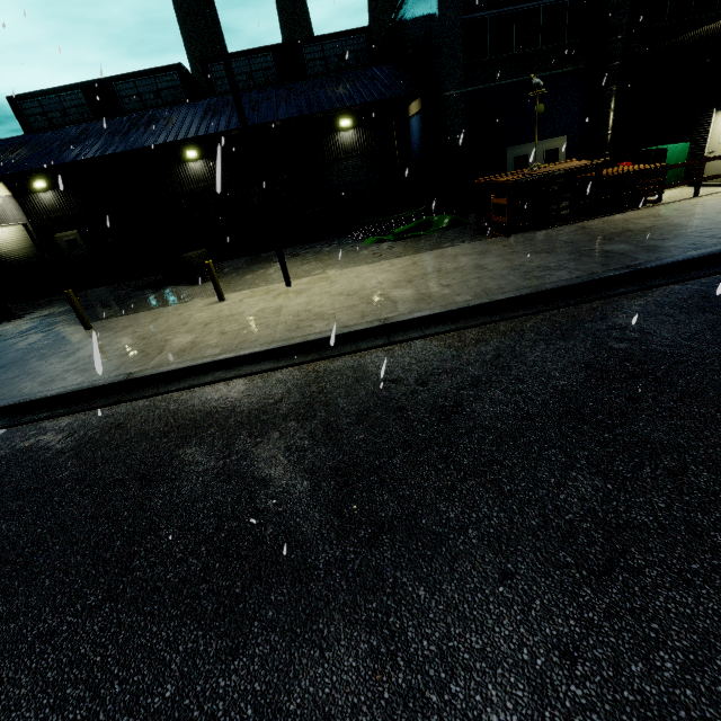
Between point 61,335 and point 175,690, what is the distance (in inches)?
460

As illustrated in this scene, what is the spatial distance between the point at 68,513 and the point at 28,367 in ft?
20.9

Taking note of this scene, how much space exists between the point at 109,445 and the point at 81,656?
3203 millimetres

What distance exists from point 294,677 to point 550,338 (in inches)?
216

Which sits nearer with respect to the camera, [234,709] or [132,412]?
[234,709]

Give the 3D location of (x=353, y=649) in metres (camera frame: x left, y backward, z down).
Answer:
(0.05, -2.50, 2.00)

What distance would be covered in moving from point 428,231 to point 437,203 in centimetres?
635

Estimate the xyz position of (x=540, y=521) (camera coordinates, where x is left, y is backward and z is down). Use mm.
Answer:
(-1538, -3086, 1374)

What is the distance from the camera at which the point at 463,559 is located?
291 centimetres

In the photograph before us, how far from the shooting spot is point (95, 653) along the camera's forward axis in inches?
110

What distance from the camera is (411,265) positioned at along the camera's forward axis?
10547mm

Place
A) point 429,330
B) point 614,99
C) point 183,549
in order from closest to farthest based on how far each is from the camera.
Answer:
point 183,549 < point 429,330 < point 614,99

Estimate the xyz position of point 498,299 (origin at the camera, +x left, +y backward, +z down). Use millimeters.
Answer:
(-2659, -6945, -1183)

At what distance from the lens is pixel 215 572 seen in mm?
3209

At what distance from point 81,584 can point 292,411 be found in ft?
9.32

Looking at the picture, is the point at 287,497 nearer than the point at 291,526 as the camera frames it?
No

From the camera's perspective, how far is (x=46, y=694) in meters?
2.60

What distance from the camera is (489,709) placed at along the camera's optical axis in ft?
6.92

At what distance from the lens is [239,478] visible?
167 inches

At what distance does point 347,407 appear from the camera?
514cm

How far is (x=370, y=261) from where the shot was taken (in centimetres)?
1261

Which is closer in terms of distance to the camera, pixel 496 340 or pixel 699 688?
pixel 699 688

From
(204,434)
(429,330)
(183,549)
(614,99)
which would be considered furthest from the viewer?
(614,99)
